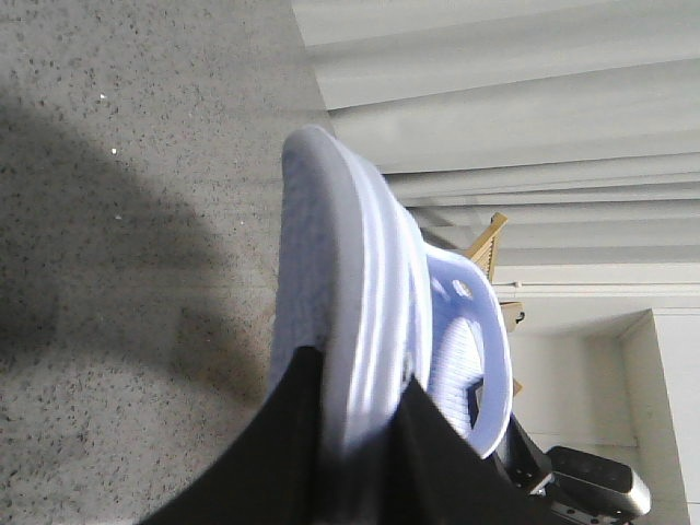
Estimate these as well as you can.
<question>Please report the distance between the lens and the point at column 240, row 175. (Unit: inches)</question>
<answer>18.0</answer>
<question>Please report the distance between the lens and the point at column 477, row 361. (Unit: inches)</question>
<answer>10.8</answer>
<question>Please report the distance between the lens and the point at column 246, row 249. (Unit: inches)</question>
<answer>18.5</answer>
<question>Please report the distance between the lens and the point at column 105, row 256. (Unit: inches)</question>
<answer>11.0</answer>
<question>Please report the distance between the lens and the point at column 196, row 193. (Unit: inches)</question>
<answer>14.9</answer>
